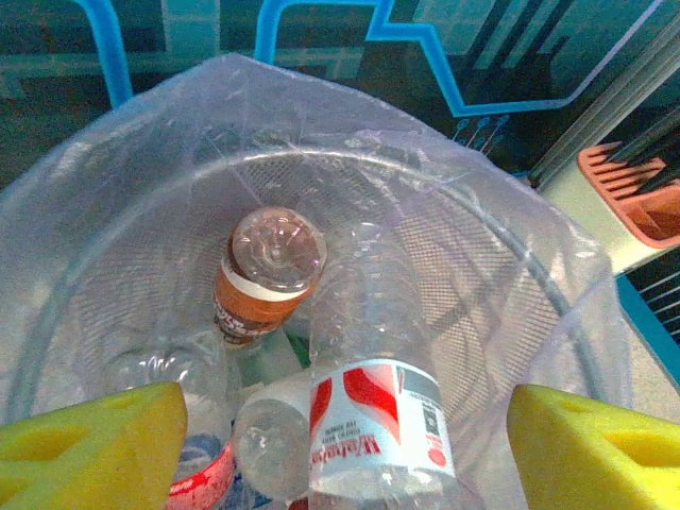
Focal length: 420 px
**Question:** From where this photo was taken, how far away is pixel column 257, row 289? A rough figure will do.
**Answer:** Approx. 9 inches.

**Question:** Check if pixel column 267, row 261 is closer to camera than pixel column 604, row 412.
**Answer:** No.

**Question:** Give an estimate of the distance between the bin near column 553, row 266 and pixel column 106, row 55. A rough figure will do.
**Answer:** Approx. 13 inches.

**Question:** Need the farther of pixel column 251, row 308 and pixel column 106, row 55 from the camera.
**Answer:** Pixel column 106, row 55.

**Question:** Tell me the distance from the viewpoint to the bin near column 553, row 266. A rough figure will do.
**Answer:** Approx. 9 inches.

